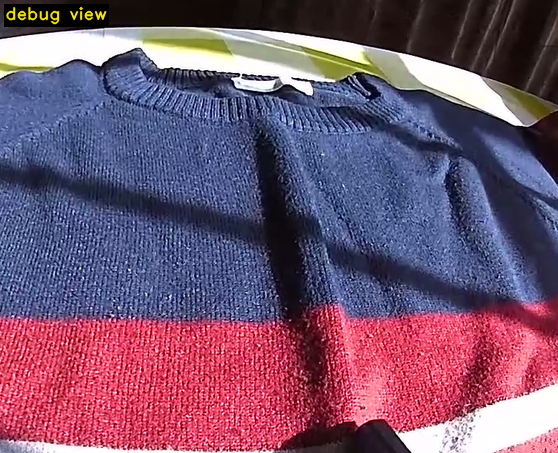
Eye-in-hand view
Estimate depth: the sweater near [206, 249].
about 0.146 m

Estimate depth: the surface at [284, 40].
about 0.314 m

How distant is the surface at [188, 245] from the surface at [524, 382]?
about 0.128 m

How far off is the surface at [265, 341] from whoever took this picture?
about 0.125 m

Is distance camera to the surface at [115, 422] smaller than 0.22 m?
yes

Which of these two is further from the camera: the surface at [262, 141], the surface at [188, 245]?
the surface at [262, 141]

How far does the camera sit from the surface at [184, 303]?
about 0.129 m

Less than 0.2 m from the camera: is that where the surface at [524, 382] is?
yes

